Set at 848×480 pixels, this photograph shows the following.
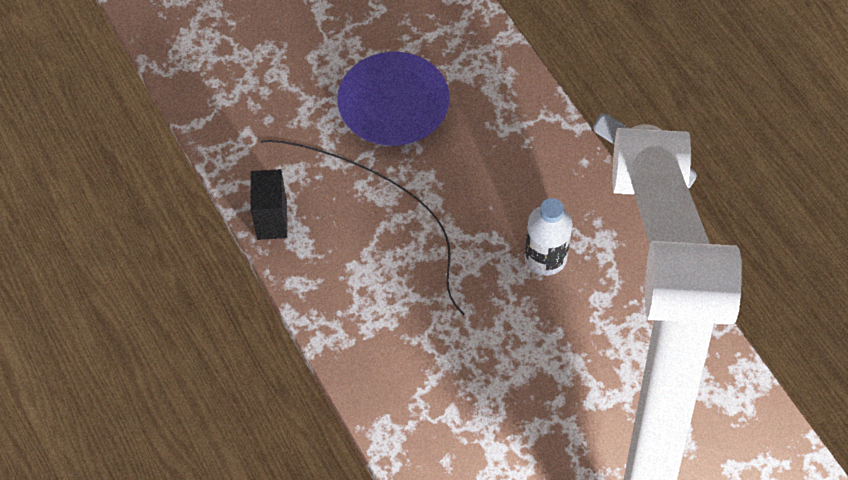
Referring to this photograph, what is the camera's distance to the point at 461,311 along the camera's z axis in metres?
2.04

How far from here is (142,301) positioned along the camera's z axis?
9.779 feet

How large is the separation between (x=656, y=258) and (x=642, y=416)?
9.11 inches

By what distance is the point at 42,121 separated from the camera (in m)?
3.18

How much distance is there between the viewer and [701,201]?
307.5 cm

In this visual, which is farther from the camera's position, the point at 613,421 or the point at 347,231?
the point at 347,231

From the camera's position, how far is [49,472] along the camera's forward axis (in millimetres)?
2814

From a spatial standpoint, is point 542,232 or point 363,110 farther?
point 363,110

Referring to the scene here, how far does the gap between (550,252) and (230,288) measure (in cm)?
113.5

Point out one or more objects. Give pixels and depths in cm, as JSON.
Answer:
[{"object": "bottle", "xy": [548, 238], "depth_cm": 197.7}]

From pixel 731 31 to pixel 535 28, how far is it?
426 millimetres

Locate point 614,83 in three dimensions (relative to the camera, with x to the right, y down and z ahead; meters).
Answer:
(0.407, -0.334, 3.214)

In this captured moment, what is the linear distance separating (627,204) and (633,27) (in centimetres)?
125.1

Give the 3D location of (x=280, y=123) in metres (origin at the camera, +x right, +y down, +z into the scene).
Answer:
(-0.208, -0.169, 2.184)

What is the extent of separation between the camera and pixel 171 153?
3.14m

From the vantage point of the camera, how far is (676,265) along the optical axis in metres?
1.36

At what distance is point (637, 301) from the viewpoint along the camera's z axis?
2043mm
